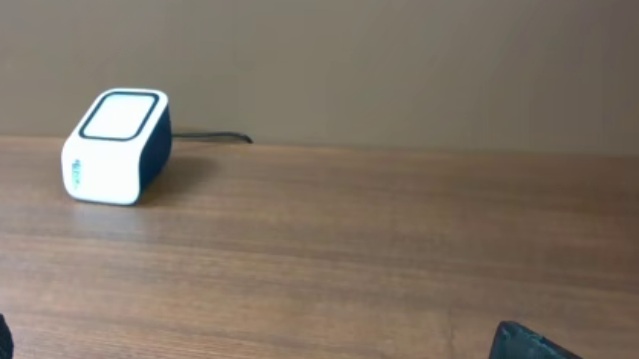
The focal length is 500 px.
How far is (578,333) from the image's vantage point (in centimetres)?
36.2

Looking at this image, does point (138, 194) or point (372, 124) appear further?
point (372, 124)

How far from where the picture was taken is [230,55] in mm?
584

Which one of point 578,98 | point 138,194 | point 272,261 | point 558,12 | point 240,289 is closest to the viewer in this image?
point 240,289

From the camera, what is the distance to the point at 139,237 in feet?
1.45

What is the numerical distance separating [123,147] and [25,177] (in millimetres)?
164

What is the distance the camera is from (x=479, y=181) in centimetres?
55.4

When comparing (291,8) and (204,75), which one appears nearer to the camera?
(291,8)

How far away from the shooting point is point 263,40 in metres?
0.57

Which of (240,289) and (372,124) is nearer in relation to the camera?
(240,289)

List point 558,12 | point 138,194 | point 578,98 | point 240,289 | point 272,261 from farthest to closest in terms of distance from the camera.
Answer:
point 578,98 → point 558,12 → point 138,194 → point 272,261 → point 240,289

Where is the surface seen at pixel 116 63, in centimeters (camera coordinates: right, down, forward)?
(-25.6, -14.7, 59.4)

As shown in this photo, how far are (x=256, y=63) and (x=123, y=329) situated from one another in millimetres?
354

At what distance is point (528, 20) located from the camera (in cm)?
55.2

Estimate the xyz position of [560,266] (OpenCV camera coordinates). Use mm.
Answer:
(190, 69, 428)

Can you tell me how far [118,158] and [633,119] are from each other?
0.56 m

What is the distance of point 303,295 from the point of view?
1.257 ft

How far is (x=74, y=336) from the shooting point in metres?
0.33

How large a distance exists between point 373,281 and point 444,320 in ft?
0.20

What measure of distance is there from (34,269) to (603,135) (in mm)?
615

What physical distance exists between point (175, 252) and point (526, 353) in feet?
1.22

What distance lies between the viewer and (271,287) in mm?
388

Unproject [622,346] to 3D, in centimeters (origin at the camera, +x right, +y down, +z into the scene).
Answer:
(19.5, 10.8, 35.4)
